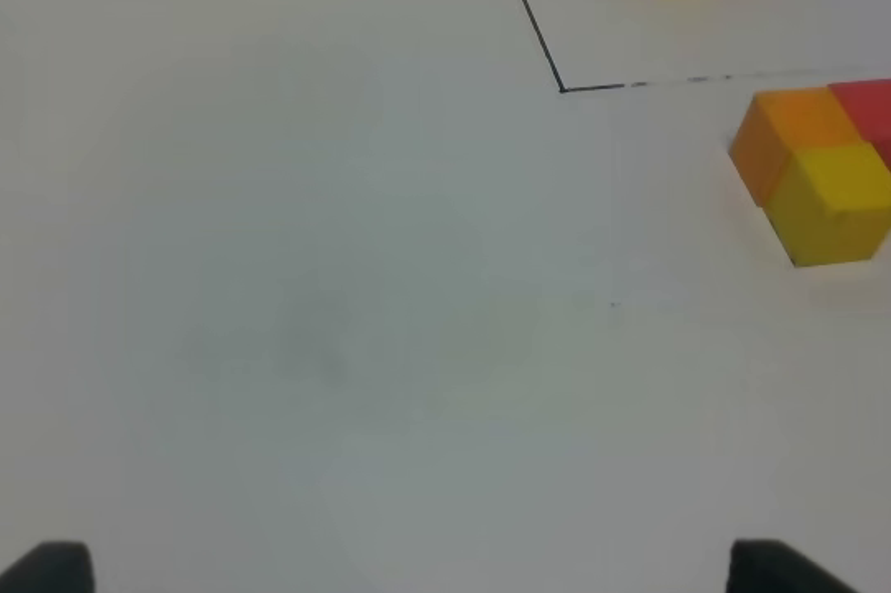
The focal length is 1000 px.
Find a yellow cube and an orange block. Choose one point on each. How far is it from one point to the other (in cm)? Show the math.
Yellow cube: at (835, 205), depth ≈ 43.7 cm
Orange block: at (784, 122), depth ≈ 46.8 cm
Gap across the image ≈ 4.3 cm
Depth gap = 46.8 − 43.7 = 3.1 cm
Straight-line distance = √(gap across the image² + depth gap²) = √(4.3² + 3.1²) = 5.3 cm
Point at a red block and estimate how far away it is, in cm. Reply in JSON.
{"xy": [875, 106], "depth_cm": 47.5}
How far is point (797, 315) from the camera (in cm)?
44.8
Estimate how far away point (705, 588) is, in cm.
37.1
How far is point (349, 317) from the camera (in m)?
0.439
